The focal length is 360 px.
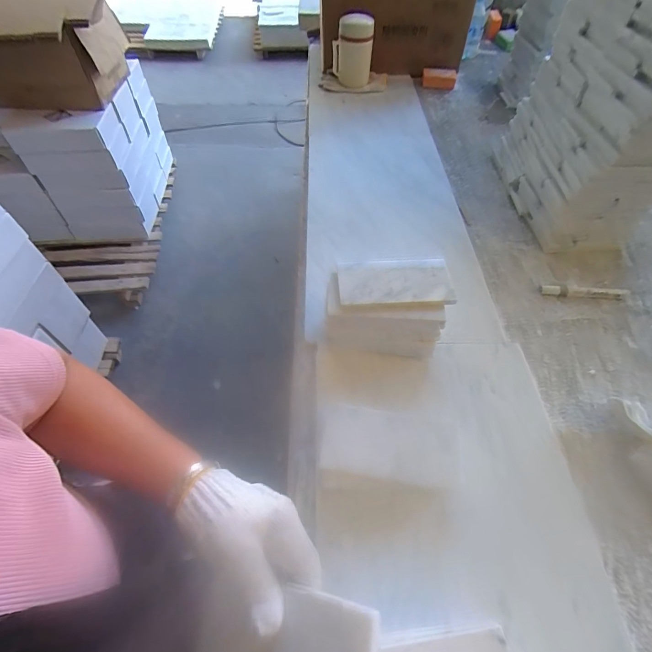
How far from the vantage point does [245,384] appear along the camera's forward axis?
4.880 feet

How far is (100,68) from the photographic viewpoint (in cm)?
100.6

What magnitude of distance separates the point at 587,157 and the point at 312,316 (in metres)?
0.504

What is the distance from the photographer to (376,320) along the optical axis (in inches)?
18.86

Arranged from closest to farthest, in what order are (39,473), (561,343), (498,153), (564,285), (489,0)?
(39,473)
(561,343)
(564,285)
(498,153)
(489,0)

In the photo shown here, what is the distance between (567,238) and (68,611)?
792 millimetres

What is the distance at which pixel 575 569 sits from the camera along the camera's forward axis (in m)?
0.383

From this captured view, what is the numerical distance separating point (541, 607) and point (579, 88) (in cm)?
74.6

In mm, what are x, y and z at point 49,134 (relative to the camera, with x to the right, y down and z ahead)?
(-818, -568, 1076)

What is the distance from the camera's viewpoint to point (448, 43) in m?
1.051

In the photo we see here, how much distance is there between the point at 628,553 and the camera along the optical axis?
396 millimetres

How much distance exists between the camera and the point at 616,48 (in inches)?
20.48

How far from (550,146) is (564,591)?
0.677 meters

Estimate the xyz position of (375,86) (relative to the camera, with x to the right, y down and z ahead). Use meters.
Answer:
(0.133, -0.641, 0.972)

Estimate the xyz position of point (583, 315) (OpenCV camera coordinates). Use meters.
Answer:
(0.412, -0.017, 0.583)

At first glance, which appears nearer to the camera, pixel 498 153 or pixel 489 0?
pixel 498 153

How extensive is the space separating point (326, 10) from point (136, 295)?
3.756 ft

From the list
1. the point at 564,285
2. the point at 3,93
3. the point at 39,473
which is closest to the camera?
the point at 39,473

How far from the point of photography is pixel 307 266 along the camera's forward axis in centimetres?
62.4

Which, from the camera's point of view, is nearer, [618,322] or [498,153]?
[618,322]

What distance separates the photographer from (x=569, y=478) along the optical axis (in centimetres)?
44.0

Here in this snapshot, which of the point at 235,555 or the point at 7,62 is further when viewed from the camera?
the point at 7,62

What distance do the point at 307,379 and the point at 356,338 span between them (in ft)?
0.304
